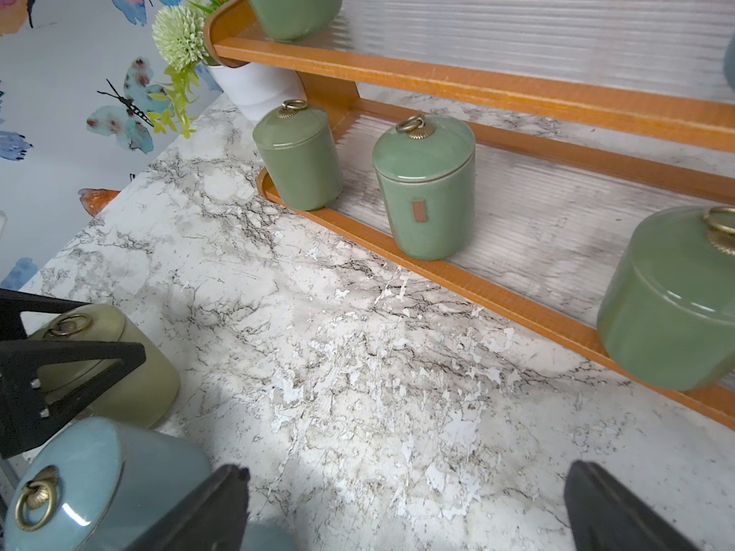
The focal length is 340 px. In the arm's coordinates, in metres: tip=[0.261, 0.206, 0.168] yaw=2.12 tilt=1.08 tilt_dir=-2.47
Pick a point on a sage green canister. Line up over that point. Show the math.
Sage green canister: pixel (715, 280)
Where the gripper would land: (460, 519)
Error right in the picture ≈ 0.136 m
Error up in the picture ≈ 0.086 m
Picture right, in the arm's axes = (cos(yaw), sin(yaw)) = (cos(2.12), sin(2.12)) = (-0.522, 0.853)
Picture up, in the arm's axes = (-sin(yaw), cos(yaw)) = (-0.853, -0.522)
Move = error right × picture right + error up × picture up = 0.136 × (-0.522, 0.853) + 0.086 × (-0.853, -0.522) = (-0.144, 0.071) m
New position = tip + move = (0.261, 0.206) + (-0.144, 0.071) = (0.117, 0.277) m
Distance to move = √((-0.144)² + 0.071²) = 0.161 m
Already lined up (within 0.02 m)? 0.161 ≥ 0.02, so no
